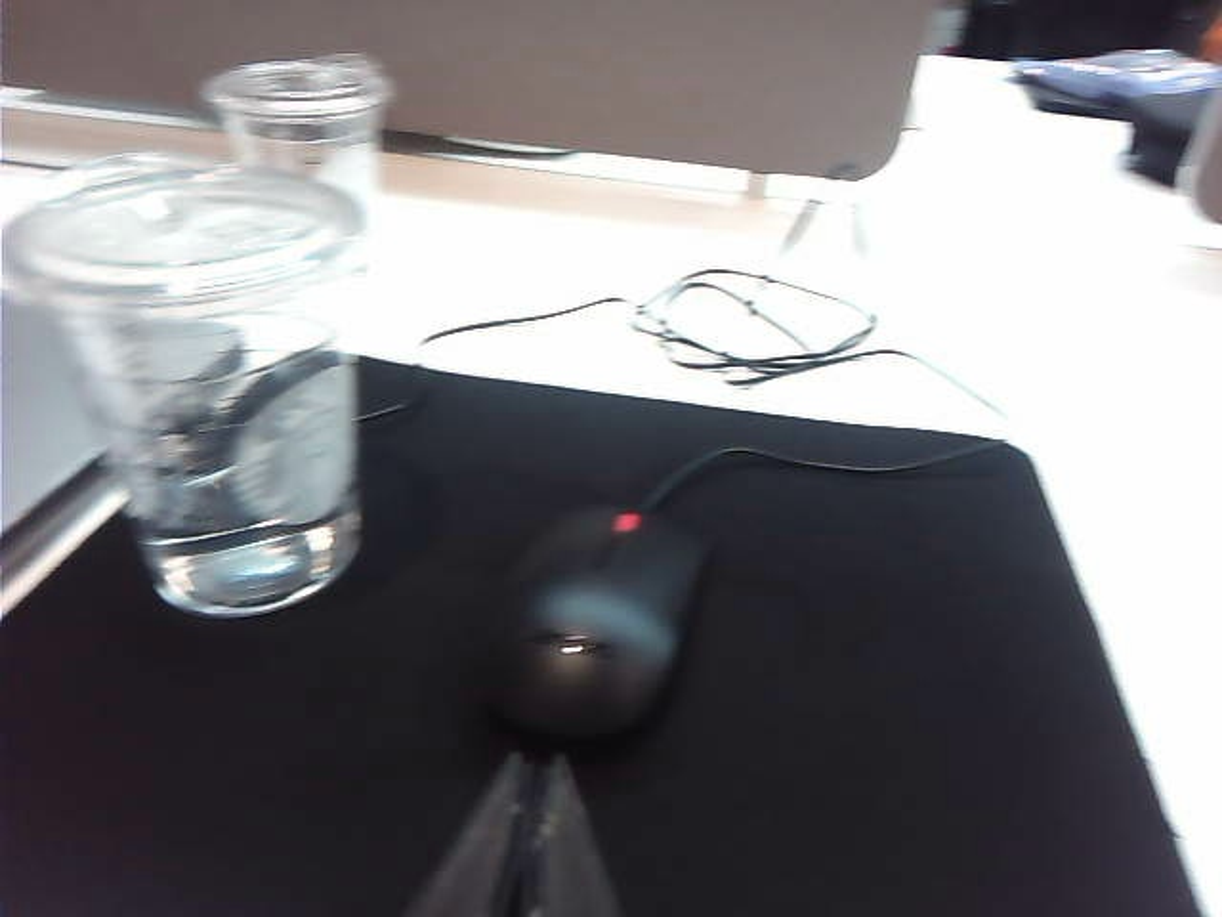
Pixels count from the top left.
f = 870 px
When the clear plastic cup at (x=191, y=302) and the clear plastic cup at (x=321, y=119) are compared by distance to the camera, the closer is the clear plastic cup at (x=191, y=302).
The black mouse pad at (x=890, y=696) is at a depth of 11 inches.
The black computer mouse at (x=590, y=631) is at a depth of 10 inches.
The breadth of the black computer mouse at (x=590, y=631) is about 2 inches.
